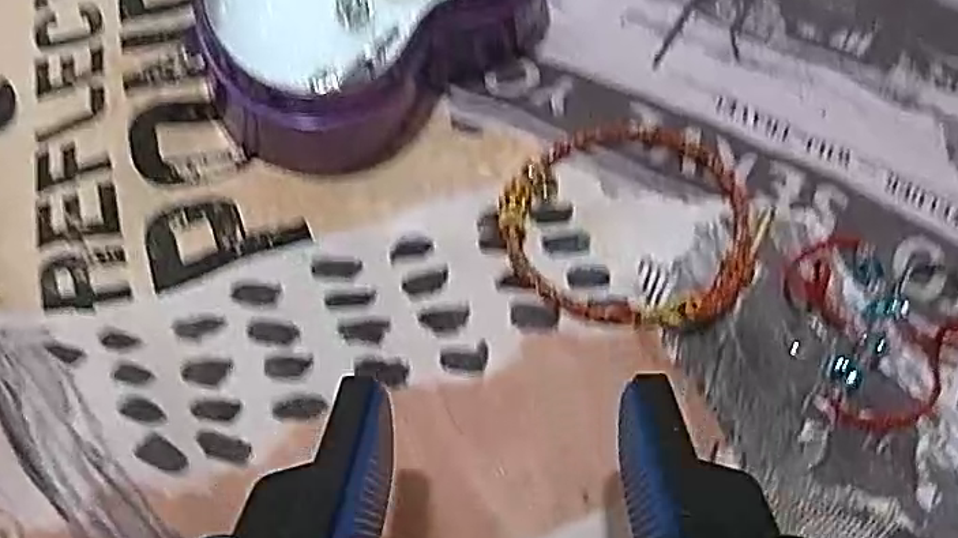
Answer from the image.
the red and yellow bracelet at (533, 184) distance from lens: 21.1 centimeters
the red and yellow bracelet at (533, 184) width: 6.4 centimeters
